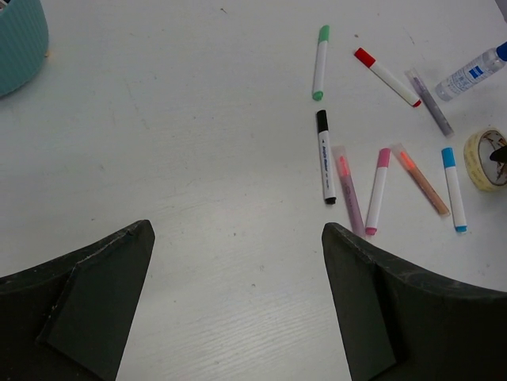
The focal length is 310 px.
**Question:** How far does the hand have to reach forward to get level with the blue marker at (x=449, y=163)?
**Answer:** Approximately 9 in.

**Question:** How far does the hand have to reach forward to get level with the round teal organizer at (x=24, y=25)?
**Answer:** Approximately 7 in.

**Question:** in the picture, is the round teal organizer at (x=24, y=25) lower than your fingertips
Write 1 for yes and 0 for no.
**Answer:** 0.

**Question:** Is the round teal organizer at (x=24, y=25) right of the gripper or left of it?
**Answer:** Pretty sure it's left.

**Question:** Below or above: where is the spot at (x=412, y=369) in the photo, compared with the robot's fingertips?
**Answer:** In the photo, the spot at (x=412, y=369) is below the robot's fingertips.

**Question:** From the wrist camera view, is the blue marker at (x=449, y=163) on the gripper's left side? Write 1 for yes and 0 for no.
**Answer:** 0

